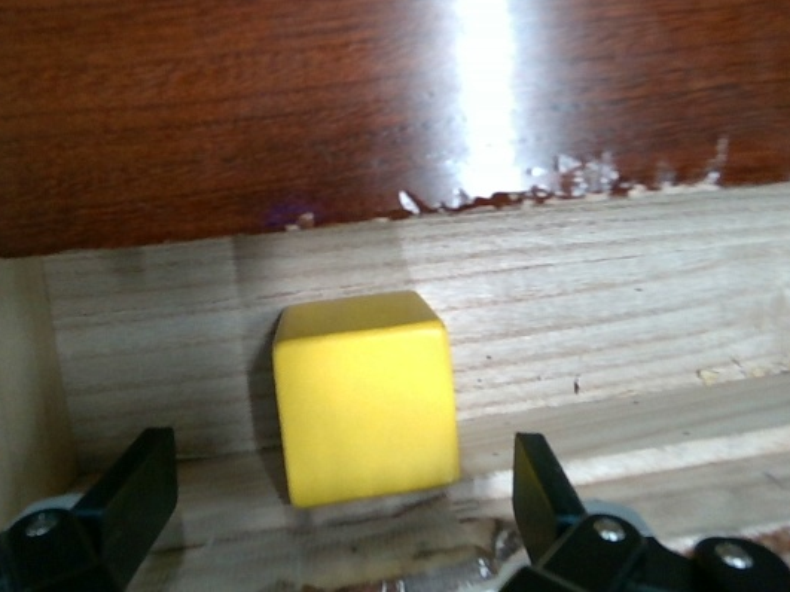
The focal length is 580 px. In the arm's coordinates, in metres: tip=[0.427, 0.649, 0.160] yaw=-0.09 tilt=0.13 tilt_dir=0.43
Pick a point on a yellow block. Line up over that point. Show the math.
Yellow block: pixel (362, 362)
Going straight down, the gripper lands at: (349, 446)
Offset right in the image ≈ 0.004 m
Offset up in the image ≈ 0.026 m
Image right, in the arm's axes = (cos(yaw), sin(yaw)) = (cos(-0.09), sin(-0.09)) = (0.996, -0.090)
Image up, in the arm's axes = (-sin(yaw), cos(yaw)) = (0.090, 0.996)
Move = offset right · image right + offset up · image up = 0.004 · (0.996, -0.090) + 0.026 · (0.090, 0.996) = (0.006, 0.026) m
Target = tip + move = (0.427, 0.649) + (0.006, 0.026) = (0.433, 0.675) m
Length of the move = √(0.006² + 0.026²) = 0.027 m
Lined up before the move (within 0.02 m)? 0.027 ≥ 0.02, so no
